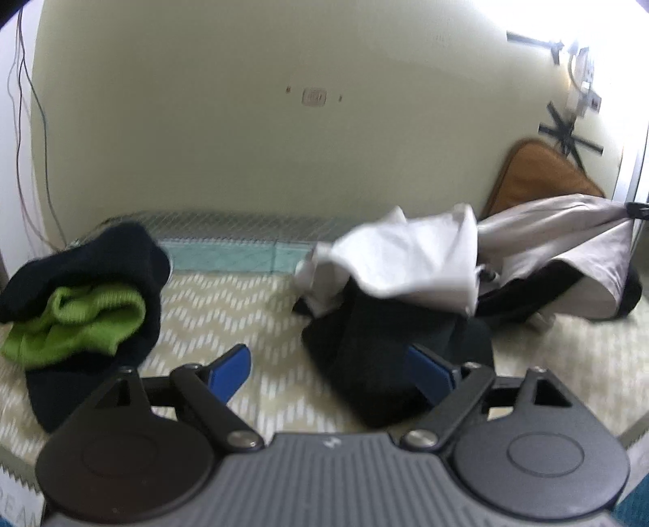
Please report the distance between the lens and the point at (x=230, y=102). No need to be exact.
413 mm.
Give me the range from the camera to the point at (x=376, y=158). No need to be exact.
496 mm.
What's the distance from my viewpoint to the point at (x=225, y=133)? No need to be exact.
437 mm.
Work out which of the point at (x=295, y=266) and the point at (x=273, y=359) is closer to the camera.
The point at (x=273, y=359).
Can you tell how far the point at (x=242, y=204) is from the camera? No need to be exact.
501 mm.
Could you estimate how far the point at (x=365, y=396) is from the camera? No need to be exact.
187 mm.
